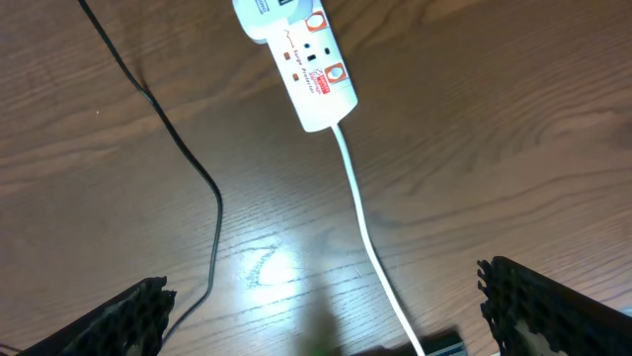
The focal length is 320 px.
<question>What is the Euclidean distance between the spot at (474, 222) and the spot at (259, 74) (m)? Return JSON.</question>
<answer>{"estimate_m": 0.318}</answer>
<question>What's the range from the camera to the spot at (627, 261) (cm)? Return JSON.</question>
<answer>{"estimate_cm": 42.8}</answer>
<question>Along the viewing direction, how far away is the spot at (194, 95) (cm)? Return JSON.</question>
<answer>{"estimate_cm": 35.2}</answer>
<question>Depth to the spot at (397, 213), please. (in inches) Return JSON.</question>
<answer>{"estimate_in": 15.5}</answer>
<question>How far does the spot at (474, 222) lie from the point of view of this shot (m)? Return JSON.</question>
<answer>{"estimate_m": 0.403}</answer>
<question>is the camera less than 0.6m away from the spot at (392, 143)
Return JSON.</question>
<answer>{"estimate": true}</answer>
